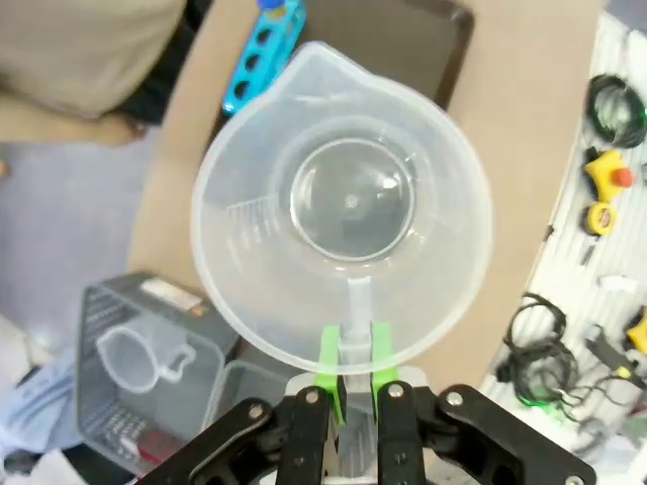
Distance of the surface at x=81, y=311 relative to the surface at x=398, y=424?
=> About 49 cm, straight-line.
How far is it from the surface at x=58, y=413 over to the surface at x=315, y=326?
=> They're about 152 cm apart.
The surface at x=81, y=311 closer than 20 cm to the lens?
=> No
